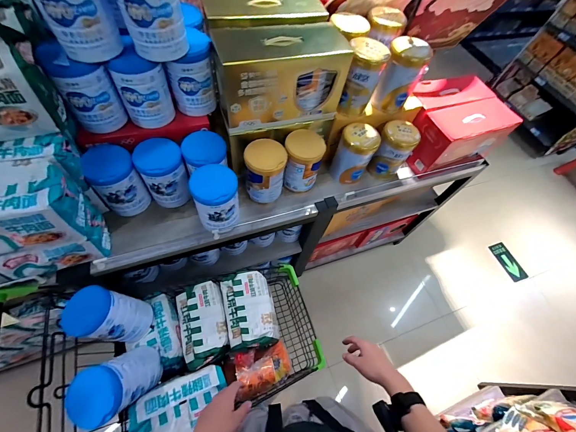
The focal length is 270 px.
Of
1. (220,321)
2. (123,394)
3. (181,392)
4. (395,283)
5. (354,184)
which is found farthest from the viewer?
(395,283)

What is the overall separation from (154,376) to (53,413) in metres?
0.21

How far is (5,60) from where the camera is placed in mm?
526

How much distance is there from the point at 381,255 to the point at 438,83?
1137 millimetres

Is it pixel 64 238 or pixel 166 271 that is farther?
pixel 166 271

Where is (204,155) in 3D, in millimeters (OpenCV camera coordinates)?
(-248, -178, 799)

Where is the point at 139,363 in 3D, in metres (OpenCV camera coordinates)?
(-0.403, 0.399, 0.731)

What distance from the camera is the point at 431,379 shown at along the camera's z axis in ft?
5.31

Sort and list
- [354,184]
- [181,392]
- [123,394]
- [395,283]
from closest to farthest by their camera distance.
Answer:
[123,394]
[181,392]
[354,184]
[395,283]

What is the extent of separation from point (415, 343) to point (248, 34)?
5.530 ft

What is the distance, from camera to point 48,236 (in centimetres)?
61.8

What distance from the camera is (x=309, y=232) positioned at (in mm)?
1159

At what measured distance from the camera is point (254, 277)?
2.949 feet

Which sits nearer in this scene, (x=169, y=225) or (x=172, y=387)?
(x=172, y=387)

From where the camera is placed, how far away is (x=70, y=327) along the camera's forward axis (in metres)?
0.71

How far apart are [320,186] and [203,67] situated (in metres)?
0.54

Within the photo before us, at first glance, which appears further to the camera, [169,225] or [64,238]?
[169,225]

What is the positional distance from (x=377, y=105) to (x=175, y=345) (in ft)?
3.32

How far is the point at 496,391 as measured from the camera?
4.462ft

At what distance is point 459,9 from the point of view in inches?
39.79

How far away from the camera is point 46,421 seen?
0.59 meters

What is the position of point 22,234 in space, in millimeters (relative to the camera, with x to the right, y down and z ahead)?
(-577, 40, 587)

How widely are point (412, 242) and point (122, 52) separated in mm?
1815
